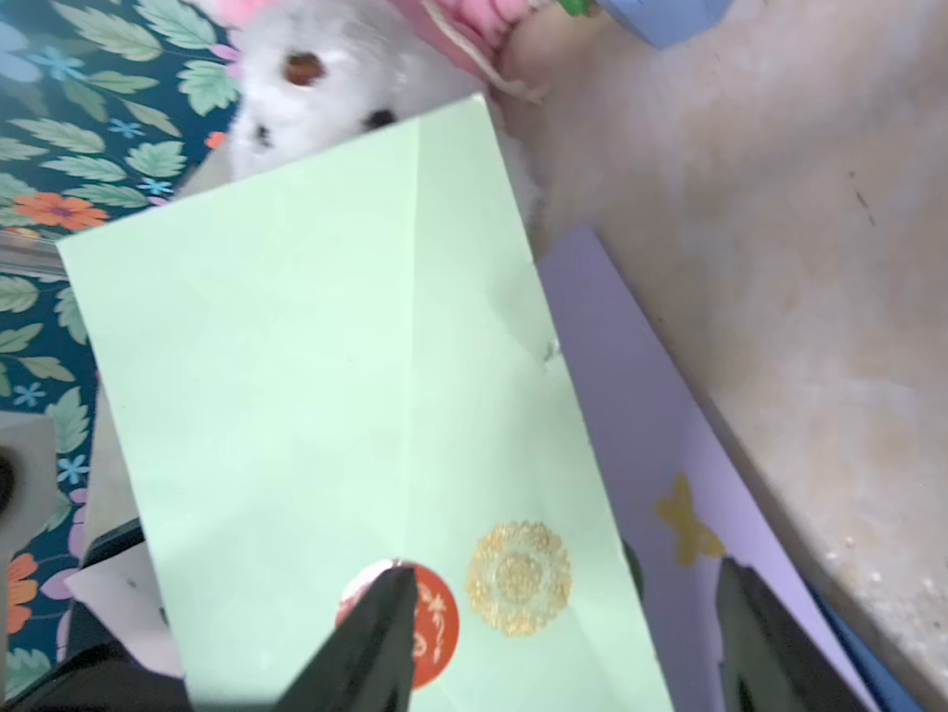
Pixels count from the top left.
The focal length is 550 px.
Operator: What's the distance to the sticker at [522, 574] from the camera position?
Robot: 12.6cm
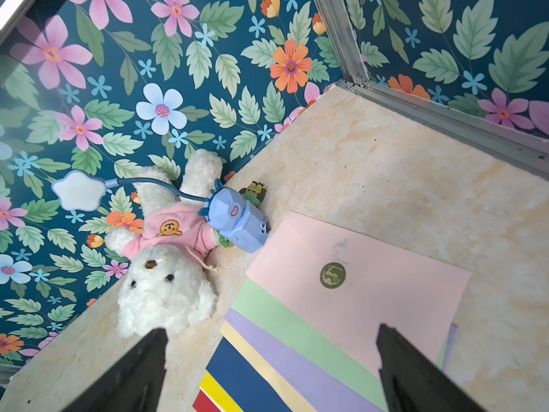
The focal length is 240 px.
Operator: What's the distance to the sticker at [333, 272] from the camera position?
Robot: 27.1cm
